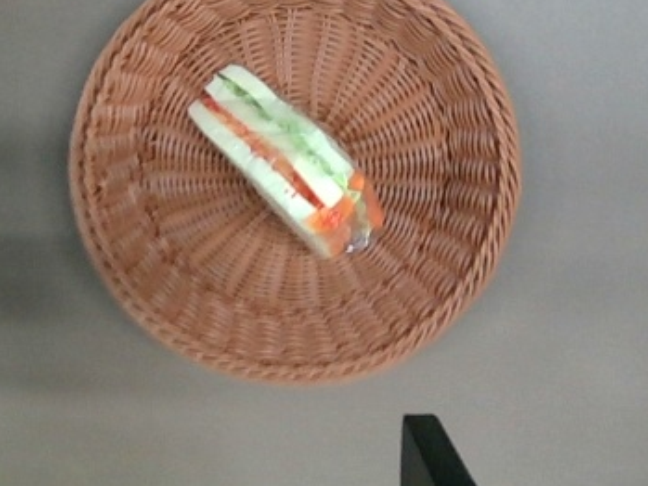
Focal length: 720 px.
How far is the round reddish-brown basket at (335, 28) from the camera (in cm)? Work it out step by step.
Real span ≈ 29.2 cm
Opposite edges: (69, 166), (518, 166)
Apparent span = 518 − 69 = 449 px
Distance from the camera = focal length × real span / apparent span = 720 × 29.2 / 449 = 46.8 cm
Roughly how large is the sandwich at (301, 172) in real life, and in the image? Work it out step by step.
Real span ≈ 14.9 cm
Opposite edges: (214, 79), (366, 241)
Apparent span = √((366 − 214)² + (241 − 79)²) = 222 px
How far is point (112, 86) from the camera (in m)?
0.46
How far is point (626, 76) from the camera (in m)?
0.51
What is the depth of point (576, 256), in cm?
54.5
